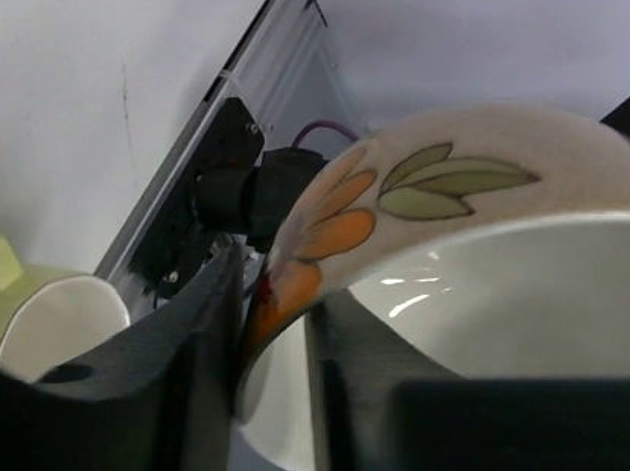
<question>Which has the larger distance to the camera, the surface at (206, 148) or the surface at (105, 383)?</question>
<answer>the surface at (206, 148)</answer>
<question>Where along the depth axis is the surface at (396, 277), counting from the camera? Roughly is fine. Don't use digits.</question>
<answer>seventeen centimetres</answer>
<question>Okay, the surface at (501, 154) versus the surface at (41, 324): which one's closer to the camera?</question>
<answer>the surface at (501, 154)</answer>
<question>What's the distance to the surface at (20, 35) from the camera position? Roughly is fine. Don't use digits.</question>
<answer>thirty-eight centimetres</answer>
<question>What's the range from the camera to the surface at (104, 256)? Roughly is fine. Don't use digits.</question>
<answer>forty-seven centimetres</answer>
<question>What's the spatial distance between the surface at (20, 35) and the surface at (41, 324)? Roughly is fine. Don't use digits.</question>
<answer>nineteen centimetres</answer>
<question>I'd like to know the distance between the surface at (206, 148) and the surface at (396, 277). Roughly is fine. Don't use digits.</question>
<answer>forty-one centimetres</answer>
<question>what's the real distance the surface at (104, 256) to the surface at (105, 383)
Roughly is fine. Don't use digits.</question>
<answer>forty-two centimetres</answer>
